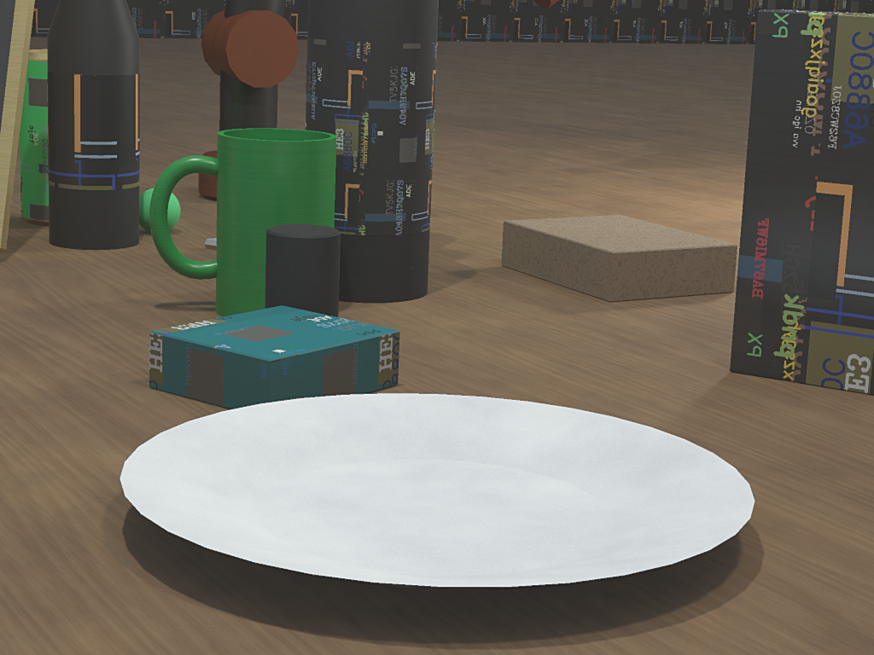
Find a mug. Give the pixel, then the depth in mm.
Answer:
[250, 205], 909 mm

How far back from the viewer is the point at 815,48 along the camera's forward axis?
0.803 m

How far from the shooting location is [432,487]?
0.636 metres

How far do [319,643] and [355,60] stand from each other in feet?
1.705

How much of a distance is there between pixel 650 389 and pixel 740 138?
1.267 m

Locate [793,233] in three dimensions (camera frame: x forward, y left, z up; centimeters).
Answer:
(82.4, -17.3, 4.6)

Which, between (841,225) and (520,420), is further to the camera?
(841,225)

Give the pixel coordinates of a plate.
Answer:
(437, 490)

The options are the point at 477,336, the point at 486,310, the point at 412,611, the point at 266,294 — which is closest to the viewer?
the point at 412,611

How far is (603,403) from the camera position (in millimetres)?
782

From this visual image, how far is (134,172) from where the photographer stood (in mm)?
1131

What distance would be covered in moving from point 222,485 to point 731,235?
0.751 metres

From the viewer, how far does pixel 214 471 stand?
0.623 meters

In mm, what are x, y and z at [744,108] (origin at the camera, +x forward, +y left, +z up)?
(2459, -447, 318)

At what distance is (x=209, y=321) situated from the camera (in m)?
0.795

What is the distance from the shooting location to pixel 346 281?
985 millimetres

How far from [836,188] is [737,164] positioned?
37.97 inches

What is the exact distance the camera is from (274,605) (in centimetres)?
52.7

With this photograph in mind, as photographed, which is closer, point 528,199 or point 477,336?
point 477,336
